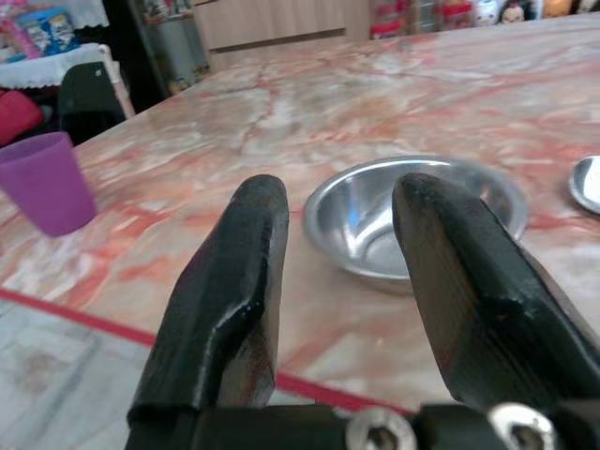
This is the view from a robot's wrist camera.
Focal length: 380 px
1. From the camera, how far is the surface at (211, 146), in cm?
The depth is 51.3 cm.
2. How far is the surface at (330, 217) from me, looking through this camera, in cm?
I'd say 25.5 cm.
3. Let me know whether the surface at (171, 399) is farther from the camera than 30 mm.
Yes
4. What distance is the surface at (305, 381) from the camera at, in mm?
Somewhere near 192 mm.
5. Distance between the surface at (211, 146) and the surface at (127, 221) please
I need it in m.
Straight line: 0.178 m.
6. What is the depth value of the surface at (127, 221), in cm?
Around 37.5 cm.
